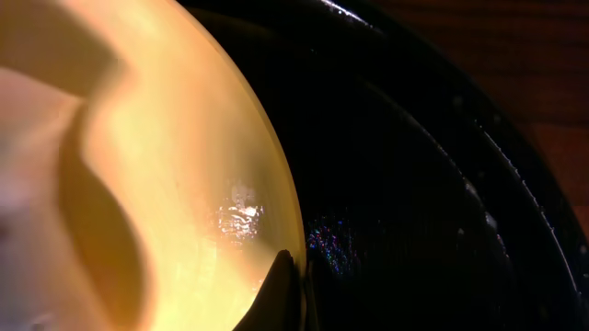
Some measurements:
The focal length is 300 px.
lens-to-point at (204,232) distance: 10.3 cm
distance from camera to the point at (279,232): 9.8 cm
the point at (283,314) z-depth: 6.1 cm
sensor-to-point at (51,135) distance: 10.8 cm
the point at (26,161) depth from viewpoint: 10.9 cm
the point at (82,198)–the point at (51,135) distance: 2.5 cm
